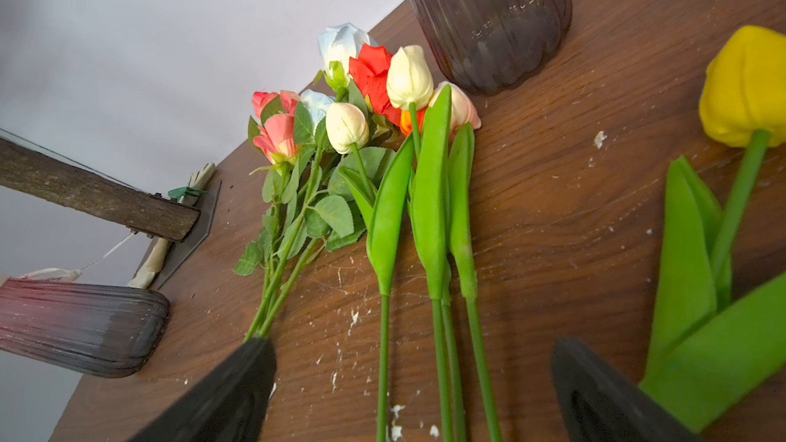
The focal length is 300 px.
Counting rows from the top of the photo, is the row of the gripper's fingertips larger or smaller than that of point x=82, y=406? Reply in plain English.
The row number is smaller for the gripper's fingertips.

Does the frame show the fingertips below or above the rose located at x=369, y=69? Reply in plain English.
In the frame, the fingertips are below the rose located at x=369, y=69.

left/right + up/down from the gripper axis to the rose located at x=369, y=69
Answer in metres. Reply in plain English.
The in-plane displacement from the gripper axis to the rose located at x=369, y=69 amounts to 0.033 metres left and 0.052 metres up.

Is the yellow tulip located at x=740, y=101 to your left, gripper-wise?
No

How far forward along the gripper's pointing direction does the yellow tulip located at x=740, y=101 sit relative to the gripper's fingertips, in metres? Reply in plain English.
Looking down the gripper's axis, the fingertips are behind the yellow tulip located at x=740, y=101 by 0.056 metres.

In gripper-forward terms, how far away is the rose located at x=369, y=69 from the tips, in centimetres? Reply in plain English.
The approach depth from the fingertips to the rose located at x=369, y=69 is about 22.9 centimetres.

